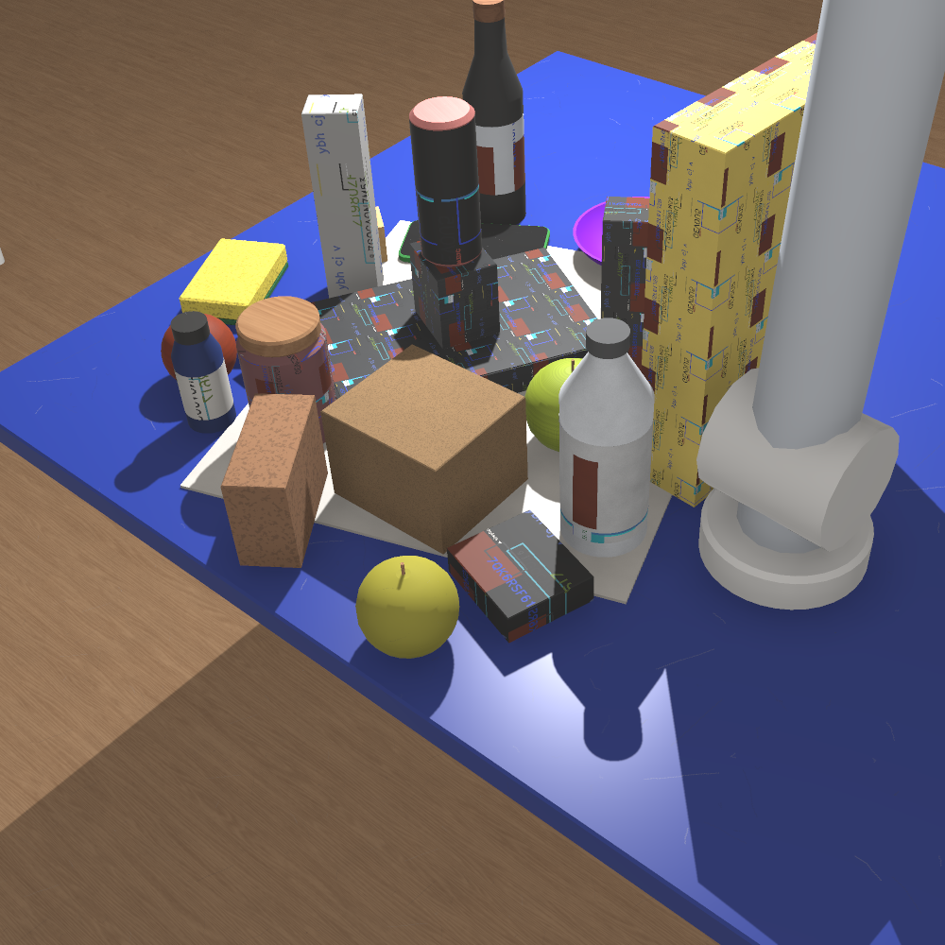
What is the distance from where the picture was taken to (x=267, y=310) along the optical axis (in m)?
1.034

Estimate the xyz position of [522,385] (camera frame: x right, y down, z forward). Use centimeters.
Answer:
(4.3, -7.7, 112.1)

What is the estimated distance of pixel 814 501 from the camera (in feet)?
2.795

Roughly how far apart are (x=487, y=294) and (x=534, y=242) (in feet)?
0.662

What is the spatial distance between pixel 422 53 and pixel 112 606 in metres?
2.011

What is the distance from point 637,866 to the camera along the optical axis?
784mm

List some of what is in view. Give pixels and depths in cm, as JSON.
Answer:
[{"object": "sponge", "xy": [234, 278], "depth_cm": 124.1}]

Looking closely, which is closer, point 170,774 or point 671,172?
point 671,172

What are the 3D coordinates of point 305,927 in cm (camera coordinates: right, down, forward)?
(-20.5, 56.1, 157.7)

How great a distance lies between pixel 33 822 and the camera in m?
1.709

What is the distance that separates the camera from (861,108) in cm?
71.0

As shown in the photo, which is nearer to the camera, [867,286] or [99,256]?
[867,286]

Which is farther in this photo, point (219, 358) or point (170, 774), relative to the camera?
point (170, 774)

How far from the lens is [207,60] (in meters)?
3.477

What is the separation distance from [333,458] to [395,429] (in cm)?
7.5

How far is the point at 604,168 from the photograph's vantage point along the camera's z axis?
4.645 ft

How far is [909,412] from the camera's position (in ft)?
3.553

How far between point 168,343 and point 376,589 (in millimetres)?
368
